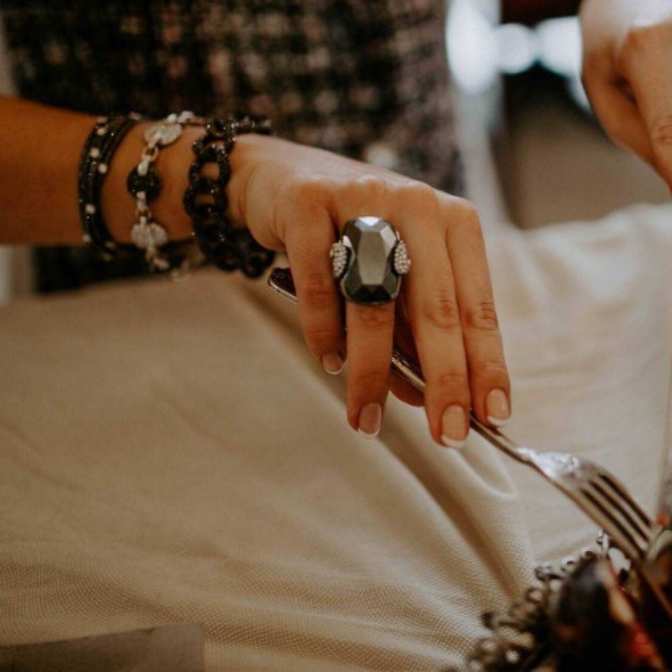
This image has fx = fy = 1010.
[request] Camera-to-stacked bracelet at 153,190 range?
[A] 47.4 centimeters [B] 30.7 centimeters
[reply] A
[request] Camera-to-surface at 650,375 range?
[A] 23.5 centimeters [B] 48.8 centimeters
[reply] B
[request] Camera-to-oval black gemstone ring at 369,260 range?
[A] 15.9 centimeters [B] 24.7 centimeters [C] 38.2 centimeters
[reply] C
